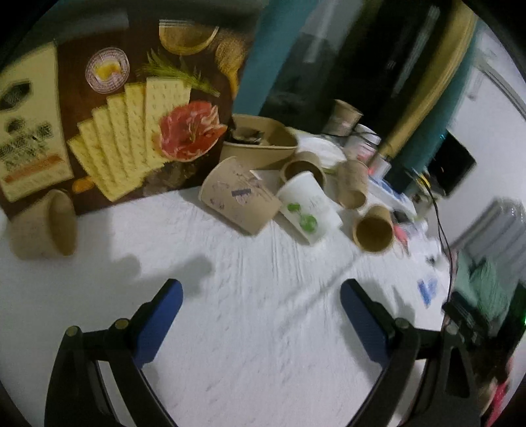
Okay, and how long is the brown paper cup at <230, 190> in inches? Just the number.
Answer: 3.5
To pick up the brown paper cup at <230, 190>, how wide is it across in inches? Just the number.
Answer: 2.4
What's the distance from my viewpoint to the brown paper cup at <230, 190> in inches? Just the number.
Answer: 9.1
